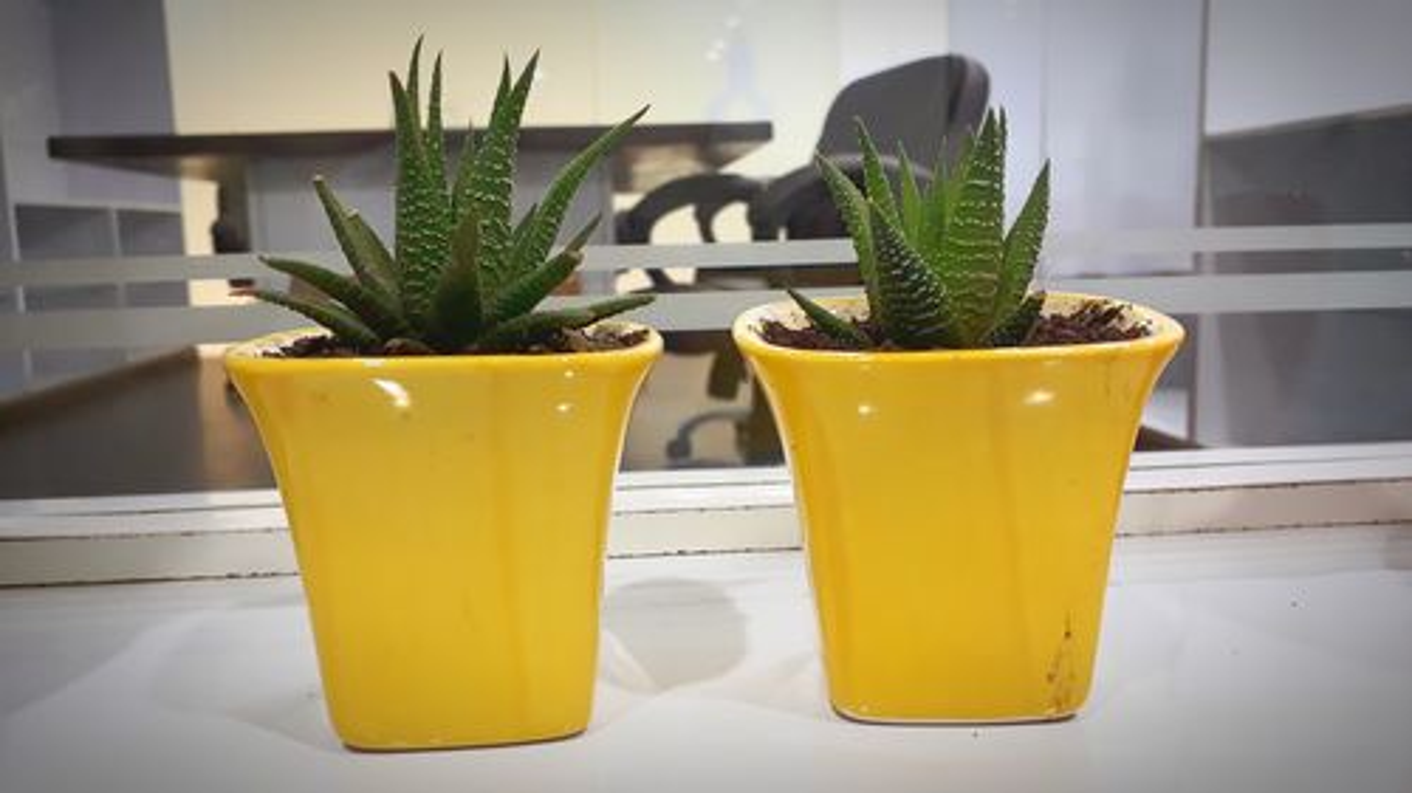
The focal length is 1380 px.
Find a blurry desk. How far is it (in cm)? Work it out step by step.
Position in the image: (371, 173)
Endpoints: (55, 156), (766, 139)
Size in pixels = sqrt((766 - 55)^2 + (156 - 139)^2) = 711 px
Physical size: about 135.9 cm
Distance = focal length * physical size / size in pixels = 1380 * 135.9 / 711 = 263.8 cm
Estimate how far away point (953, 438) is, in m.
1.23
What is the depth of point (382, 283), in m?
1.26
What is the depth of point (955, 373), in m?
1.21
